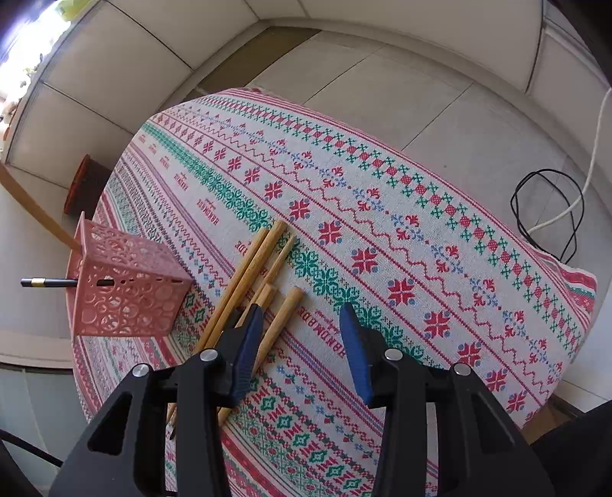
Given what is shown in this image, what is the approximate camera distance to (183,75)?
729 millimetres

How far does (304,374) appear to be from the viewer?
0.136 m

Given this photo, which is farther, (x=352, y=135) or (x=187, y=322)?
(x=187, y=322)

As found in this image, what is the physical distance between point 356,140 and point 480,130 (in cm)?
42.2

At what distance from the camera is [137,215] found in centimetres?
26.2

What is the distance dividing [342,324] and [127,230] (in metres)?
0.317

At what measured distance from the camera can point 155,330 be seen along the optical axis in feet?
0.555

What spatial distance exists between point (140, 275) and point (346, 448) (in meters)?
0.183

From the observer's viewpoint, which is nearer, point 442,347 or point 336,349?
point 442,347

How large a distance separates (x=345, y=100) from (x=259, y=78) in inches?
14.71

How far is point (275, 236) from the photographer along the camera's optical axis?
0.522 ft

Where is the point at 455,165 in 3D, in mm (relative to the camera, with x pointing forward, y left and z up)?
(354, -290, 166)

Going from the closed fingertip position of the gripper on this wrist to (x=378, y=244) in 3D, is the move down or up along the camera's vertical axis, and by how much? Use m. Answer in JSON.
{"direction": "up", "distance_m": 0.041}

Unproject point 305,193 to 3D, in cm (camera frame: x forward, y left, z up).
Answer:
(16.1, -0.2, 4.2)

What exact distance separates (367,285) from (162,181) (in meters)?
0.266

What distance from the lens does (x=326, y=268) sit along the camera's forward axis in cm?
14.4

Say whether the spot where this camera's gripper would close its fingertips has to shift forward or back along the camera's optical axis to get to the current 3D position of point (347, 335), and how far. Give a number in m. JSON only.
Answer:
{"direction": "back", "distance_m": 0.026}

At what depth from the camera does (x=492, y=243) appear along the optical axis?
0.344 feet

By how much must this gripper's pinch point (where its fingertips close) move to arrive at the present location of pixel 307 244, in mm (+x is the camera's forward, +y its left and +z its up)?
(24, -2, 42)

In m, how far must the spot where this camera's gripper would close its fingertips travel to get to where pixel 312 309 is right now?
0.014

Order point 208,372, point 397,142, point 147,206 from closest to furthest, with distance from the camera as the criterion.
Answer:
point 208,372 < point 147,206 < point 397,142

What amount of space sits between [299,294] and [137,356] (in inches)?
8.96

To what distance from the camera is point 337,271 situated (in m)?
0.141

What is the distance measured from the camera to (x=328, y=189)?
154 mm

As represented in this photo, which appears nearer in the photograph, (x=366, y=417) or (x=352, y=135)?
(x=366, y=417)

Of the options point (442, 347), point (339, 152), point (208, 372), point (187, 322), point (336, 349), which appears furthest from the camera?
point (187, 322)

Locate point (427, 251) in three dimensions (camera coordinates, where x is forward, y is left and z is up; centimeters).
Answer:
(12.2, -7.2, 0.1)
